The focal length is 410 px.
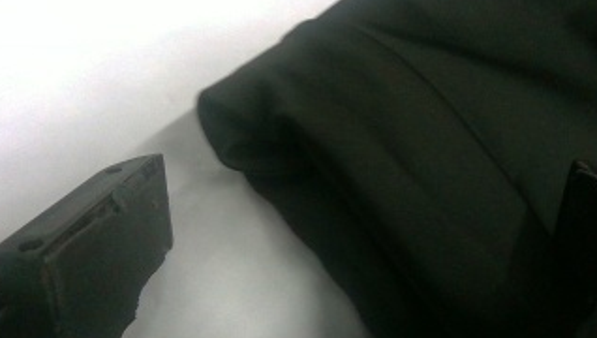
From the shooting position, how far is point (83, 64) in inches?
4.27

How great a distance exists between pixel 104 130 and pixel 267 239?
0.049 m

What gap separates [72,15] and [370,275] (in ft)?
0.340

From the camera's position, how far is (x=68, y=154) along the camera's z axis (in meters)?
0.100

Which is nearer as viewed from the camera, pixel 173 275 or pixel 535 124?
pixel 173 275

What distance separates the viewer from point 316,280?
10.1 cm

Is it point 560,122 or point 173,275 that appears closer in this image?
point 173,275

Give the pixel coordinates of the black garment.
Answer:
(451,151)

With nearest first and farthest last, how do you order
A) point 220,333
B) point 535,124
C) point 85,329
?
point 85,329 < point 220,333 < point 535,124

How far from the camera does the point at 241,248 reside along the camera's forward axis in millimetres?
101

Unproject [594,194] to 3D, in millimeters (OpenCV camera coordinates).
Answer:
(61, 5, 80)

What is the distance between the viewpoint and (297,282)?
10.2cm

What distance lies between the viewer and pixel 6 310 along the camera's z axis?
0.059 m

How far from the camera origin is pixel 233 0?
127 mm

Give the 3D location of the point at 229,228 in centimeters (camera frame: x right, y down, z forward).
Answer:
(-1.7, 1.5, 10.3)

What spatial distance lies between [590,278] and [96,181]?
0.101 meters

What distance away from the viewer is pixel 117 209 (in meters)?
0.072

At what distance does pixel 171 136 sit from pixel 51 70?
0.040 m
